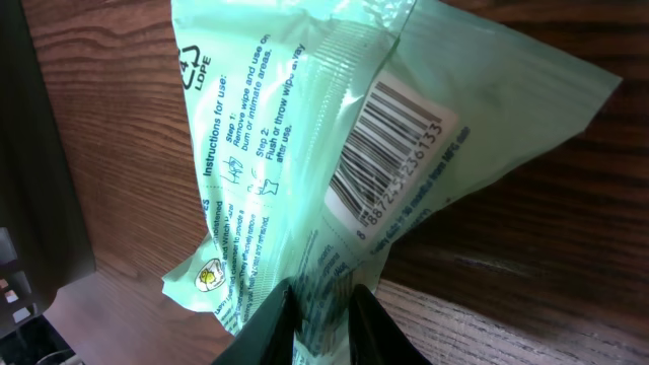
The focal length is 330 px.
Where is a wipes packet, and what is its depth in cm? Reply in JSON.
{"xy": [481, 96], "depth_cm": 7.2}
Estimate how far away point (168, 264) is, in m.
0.196
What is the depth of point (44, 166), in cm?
23.8
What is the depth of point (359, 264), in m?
0.090
